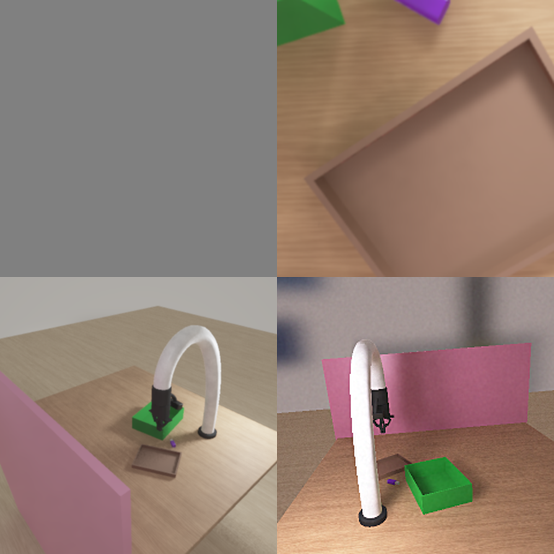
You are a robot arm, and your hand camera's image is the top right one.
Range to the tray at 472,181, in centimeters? 25.1cm
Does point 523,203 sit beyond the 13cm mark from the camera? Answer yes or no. yes
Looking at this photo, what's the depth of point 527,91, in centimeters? 23.7cm
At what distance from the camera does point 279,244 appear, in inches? 11.4in
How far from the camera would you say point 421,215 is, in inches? 10.3in
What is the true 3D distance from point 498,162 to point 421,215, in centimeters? 6.9cm
